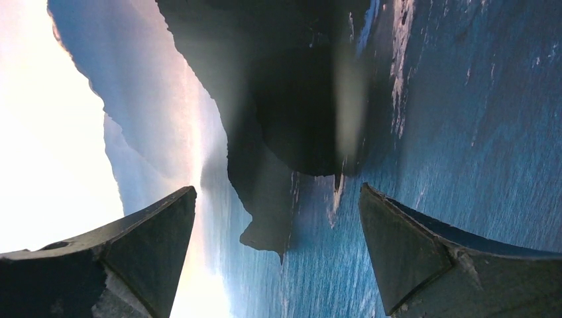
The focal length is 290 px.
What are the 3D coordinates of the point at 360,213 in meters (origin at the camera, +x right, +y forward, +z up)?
(0.041, 0.145, -0.027)

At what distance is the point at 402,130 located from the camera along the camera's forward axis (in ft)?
0.49

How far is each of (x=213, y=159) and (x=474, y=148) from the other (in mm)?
140

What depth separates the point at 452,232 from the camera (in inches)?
3.34

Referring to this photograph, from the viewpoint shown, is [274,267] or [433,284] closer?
[433,284]

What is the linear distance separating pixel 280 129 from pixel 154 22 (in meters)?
0.08

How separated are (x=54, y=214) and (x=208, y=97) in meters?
0.12

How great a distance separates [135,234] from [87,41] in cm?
11.3

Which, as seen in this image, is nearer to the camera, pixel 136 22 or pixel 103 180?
pixel 136 22

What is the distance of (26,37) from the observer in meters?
0.14

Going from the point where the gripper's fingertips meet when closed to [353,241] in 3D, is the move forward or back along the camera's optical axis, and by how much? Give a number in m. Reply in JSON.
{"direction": "forward", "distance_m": 0.020}

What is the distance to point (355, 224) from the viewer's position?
6.55 inches

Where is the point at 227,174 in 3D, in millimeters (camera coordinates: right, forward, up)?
(-29, 162, -8)

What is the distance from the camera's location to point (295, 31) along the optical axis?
13.7 cm

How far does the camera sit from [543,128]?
145mm

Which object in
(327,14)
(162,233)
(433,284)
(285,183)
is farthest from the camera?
(285,183)

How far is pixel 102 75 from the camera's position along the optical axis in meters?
0.15

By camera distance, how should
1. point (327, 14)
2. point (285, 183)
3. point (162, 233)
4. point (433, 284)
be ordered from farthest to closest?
1. point (285, 183)
2. point (327, 14)
3. point (162, 233)
4. point (433, 284)

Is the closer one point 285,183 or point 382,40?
point 382,40

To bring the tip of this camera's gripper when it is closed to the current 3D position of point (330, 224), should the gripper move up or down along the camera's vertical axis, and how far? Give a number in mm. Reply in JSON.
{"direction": "down", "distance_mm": 21}

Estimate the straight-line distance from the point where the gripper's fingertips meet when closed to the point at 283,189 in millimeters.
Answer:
14

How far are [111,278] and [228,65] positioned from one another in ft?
0.35

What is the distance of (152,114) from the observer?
0.502ft

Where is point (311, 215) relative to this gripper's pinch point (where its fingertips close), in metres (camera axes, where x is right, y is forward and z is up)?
(0.020, 0.018, -0.016)

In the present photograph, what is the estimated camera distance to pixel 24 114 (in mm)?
156

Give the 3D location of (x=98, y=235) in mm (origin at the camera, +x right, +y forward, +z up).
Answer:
(-53, 83, -22)

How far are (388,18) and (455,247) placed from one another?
0.355 ft
